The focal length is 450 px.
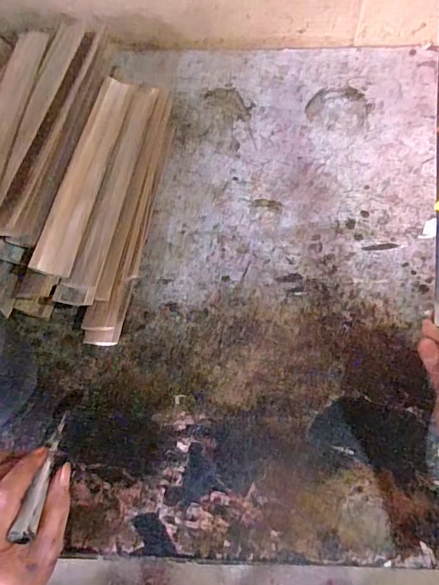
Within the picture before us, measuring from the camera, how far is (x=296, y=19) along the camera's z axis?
2.347 ft

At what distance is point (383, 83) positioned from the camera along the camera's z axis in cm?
70.1

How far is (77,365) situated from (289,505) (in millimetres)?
259

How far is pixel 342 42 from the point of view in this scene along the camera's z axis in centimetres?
74.0

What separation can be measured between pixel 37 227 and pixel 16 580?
34.7 cm

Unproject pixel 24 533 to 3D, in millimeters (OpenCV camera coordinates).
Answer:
(-149, 184, 344)

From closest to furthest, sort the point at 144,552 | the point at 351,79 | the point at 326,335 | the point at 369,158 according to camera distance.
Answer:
the point at 144,552 → the point at 326,335 → the point at 369,158 → the point at 351,79

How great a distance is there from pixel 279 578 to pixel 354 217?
692 millimetres

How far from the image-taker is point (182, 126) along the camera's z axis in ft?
2.21

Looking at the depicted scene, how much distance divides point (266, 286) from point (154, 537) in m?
0.29

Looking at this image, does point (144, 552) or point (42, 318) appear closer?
point (144, 552)

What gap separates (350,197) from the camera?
60.1 centimetres

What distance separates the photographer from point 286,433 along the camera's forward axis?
0.45 m

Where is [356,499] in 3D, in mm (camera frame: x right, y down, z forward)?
(128, 194, 420)

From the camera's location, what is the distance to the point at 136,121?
0.62m

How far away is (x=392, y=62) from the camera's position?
28.35 inches

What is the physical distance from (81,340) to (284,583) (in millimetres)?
656

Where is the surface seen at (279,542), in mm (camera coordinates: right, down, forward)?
(54, 224, 402)

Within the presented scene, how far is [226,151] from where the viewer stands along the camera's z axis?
0.65m

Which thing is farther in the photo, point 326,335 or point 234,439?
point 326,335

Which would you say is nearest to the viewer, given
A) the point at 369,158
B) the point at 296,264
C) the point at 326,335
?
the point at 326,335

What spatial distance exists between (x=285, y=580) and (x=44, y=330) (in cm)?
68.2

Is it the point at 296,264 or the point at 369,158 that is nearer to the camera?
the point at 296,264
